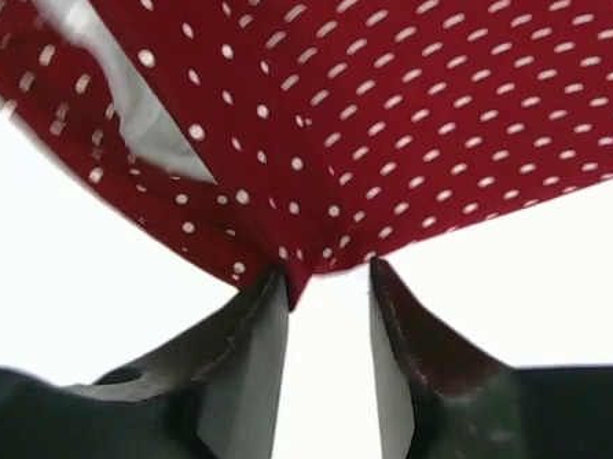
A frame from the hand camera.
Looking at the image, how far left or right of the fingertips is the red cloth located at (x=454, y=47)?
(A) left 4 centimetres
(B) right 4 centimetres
B
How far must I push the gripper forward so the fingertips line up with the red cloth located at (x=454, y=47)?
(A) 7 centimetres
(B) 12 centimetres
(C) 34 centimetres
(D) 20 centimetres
A
